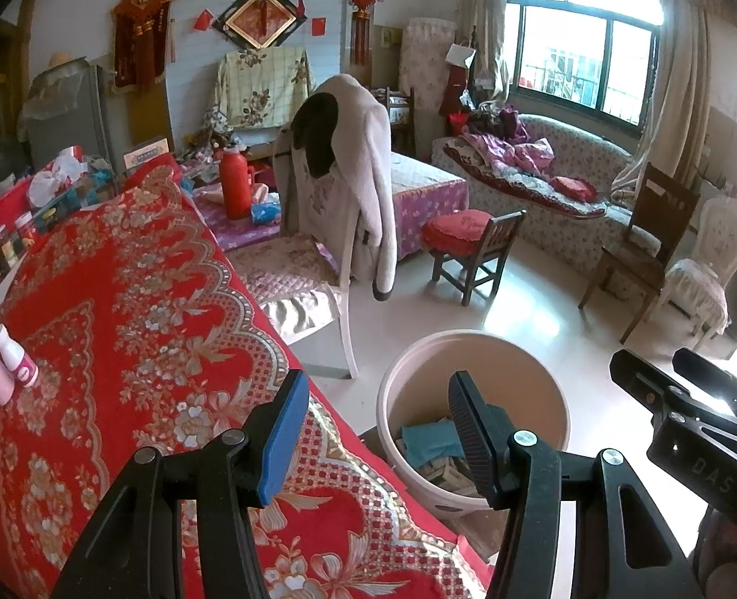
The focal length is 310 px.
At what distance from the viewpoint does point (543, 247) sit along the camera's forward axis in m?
2.007

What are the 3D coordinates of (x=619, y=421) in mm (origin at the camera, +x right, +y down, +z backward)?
(1113, 543, -987)

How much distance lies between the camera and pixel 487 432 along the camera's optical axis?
0.081 metres

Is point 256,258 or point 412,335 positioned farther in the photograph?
point 412,335

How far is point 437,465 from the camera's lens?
473 mm

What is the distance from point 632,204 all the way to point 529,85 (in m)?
1.883

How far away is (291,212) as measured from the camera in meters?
1.126

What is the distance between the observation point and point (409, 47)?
100.19 inches

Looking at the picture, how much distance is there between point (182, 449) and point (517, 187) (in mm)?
2344

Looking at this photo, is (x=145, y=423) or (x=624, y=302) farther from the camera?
(x=624, y=302)

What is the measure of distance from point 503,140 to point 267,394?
268.4 cm

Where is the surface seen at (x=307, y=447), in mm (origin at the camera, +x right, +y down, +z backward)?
(-59, 140, -272)

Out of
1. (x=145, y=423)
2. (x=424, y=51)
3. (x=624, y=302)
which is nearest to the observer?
(x=145, y=423)

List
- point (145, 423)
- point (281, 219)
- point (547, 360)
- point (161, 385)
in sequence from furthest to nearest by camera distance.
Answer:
point (547, 360)
point (281, 219)
point (161, 385)
point (145, 423)

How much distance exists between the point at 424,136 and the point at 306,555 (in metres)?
3.527

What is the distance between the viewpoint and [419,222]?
68.32 inches

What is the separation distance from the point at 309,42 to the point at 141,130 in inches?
68.28

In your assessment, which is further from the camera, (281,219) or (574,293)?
(574,293)

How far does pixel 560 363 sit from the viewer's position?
1265 mm

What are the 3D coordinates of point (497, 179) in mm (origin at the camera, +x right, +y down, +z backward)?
(959, -903, -2094)

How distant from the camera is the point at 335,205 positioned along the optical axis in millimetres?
832

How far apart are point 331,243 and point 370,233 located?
0.196 m

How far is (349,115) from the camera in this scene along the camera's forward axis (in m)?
0.651
